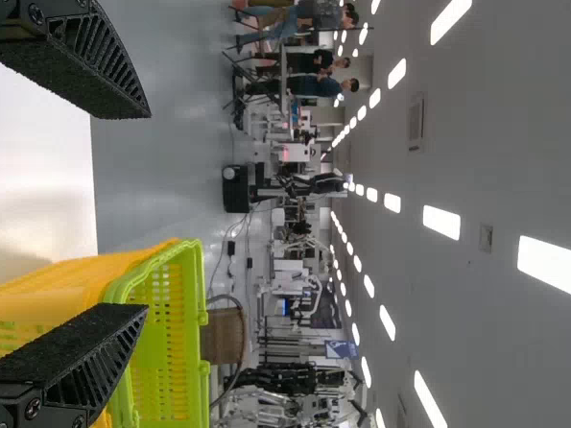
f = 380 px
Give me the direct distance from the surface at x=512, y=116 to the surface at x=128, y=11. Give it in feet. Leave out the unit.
9.7

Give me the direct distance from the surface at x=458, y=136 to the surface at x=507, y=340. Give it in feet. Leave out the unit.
7.0

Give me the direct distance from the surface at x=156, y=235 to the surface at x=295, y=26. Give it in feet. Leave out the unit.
12.4

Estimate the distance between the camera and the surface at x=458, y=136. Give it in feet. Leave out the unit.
13.5

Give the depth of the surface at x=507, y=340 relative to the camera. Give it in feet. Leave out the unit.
10.2

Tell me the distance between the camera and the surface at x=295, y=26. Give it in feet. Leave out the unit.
16.7

